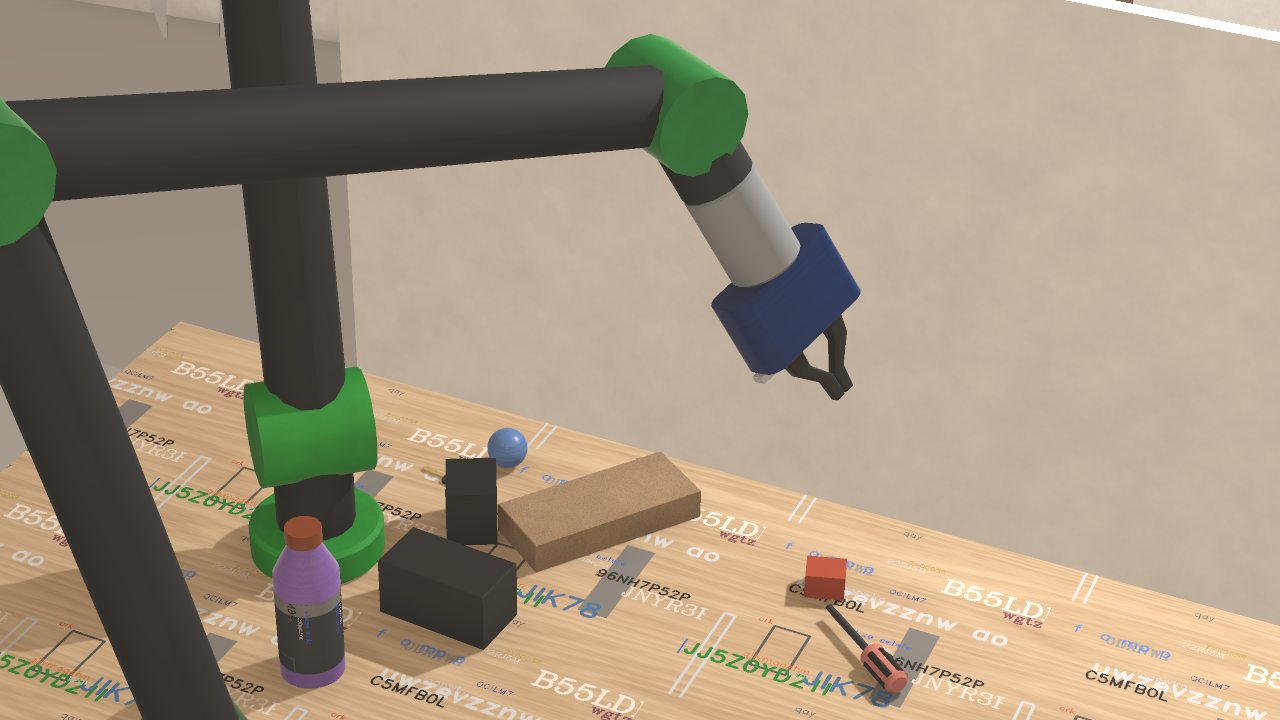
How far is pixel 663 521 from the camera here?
216.6 centimetres

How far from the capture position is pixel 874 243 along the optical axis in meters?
2.478

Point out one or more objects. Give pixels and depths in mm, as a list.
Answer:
- screwdriver [874, 658]: 1992 mm

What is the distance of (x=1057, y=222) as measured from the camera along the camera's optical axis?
2376 millimetres

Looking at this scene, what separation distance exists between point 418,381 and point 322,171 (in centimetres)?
133.7

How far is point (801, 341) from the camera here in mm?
1817

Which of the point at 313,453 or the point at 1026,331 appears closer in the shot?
the point at 313,453

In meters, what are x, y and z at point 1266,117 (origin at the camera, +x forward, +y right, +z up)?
(2.228, 0.580, 0.225)

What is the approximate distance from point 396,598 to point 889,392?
0.720 metres

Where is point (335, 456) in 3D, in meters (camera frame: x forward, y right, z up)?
(2.036, -0.258, -0.082)

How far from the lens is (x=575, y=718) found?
6.411 feet

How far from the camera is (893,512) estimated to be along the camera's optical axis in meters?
2.639

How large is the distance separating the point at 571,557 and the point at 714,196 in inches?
19.14

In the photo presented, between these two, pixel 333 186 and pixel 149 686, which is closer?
pixel 149 686

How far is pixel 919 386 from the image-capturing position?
254.2cm

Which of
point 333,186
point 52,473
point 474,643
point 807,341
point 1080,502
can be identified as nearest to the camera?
point 52,473

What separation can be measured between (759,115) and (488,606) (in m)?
0.689

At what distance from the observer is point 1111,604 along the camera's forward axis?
2092 mm
